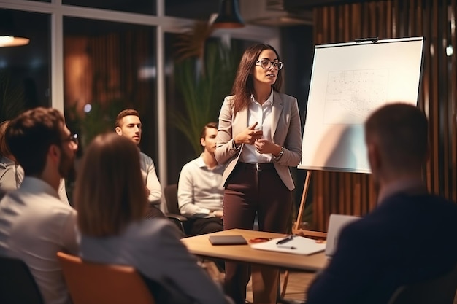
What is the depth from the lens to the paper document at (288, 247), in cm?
298.4
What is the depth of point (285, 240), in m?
3.084
